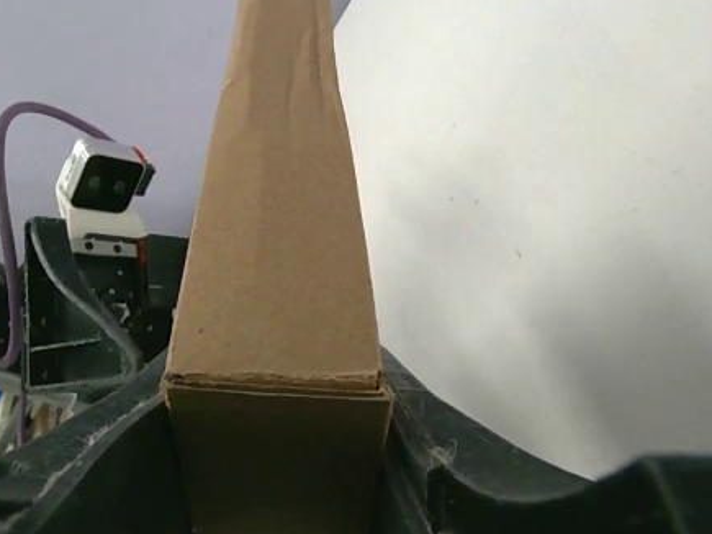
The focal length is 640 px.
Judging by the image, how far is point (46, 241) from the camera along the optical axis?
0.34 metres

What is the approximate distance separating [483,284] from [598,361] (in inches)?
4.03

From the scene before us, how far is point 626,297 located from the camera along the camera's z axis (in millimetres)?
340

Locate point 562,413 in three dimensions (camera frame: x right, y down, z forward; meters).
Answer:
(0.105, 0.075, 0.341)

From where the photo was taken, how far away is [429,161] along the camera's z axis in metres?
0.53

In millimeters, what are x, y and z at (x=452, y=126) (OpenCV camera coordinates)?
(76, -112, 526)

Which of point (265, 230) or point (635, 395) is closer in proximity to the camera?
point (265, 230)

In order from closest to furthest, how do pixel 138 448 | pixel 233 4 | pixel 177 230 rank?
pixel 138 448 → pixel 233 4 → pixel 177 230

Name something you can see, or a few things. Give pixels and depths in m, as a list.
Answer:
- paper box [272,259]: 0.098 m

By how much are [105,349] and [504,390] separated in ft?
0.73

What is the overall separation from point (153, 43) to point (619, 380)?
2.277 ft

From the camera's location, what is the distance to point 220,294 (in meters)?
0.09

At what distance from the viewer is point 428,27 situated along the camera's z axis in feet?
2.06

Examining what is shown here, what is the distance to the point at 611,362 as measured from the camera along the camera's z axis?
0.33m

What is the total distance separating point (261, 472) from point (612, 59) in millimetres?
399

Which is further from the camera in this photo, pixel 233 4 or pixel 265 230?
pixel 233 4

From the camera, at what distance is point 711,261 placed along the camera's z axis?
1.027ft

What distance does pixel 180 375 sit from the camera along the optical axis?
0.08 meters
